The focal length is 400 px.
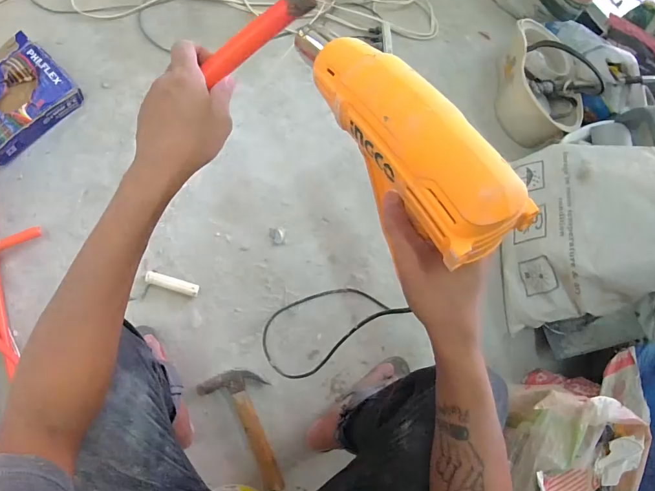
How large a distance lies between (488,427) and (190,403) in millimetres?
611

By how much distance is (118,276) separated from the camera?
0.27 metres

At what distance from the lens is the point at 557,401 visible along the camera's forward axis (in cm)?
47.0

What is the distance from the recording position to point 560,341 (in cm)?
84.5

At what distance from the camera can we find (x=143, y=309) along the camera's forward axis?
2.382ft

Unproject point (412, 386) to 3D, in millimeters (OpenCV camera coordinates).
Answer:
(107, 160, 446)

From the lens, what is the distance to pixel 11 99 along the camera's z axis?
26.86 inches

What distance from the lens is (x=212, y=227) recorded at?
79.6cm

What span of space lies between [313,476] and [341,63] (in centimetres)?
75.9

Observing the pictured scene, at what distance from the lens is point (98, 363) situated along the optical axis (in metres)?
0.27

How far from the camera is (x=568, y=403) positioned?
442mm

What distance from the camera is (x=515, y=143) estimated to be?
104.8 cm

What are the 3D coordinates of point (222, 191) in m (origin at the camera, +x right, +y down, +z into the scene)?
(-0.220, -0.116, 0.825)

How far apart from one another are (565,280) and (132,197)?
33.06 inches

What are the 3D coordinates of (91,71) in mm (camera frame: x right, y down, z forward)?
(-554, -465, 804)

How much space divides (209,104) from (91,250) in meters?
0.15
